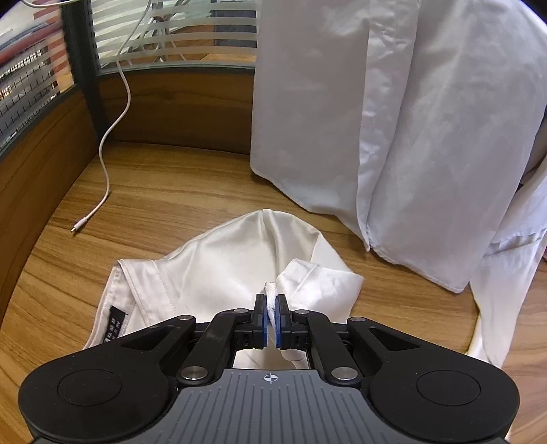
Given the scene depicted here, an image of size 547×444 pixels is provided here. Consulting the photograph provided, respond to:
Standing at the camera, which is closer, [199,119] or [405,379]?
[405,379]

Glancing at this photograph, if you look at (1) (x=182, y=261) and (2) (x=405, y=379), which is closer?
(2) (x=405, y=379)

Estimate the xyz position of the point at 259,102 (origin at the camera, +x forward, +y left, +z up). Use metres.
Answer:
(0.266, 0.012, 0.149)

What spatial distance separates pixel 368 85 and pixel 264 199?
18.9cm

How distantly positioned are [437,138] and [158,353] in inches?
9.93

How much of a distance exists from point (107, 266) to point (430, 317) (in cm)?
38.8

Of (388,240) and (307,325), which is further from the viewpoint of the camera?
(388,240)

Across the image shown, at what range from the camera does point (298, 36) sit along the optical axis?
198 mm

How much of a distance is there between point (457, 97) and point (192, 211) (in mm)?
314

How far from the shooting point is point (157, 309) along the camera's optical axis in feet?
0.711

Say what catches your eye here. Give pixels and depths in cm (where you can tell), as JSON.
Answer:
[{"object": "bigger white garment", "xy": [376, 120], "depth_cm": 20.9}, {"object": "loose cable", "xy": [103, 164]}, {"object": "table", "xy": [164, 205], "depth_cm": 30.4}, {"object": "cream shirt", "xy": [219, 266], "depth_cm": 25.0}]

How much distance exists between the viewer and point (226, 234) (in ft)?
0.903

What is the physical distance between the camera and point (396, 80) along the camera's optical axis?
180 mm

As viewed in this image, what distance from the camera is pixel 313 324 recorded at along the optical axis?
0.092 m

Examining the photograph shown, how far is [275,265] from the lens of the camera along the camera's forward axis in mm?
260

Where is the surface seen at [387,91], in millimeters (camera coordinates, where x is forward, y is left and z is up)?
(189, -109, 130)

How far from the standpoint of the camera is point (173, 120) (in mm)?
336

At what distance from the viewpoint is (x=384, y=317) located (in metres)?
0.247
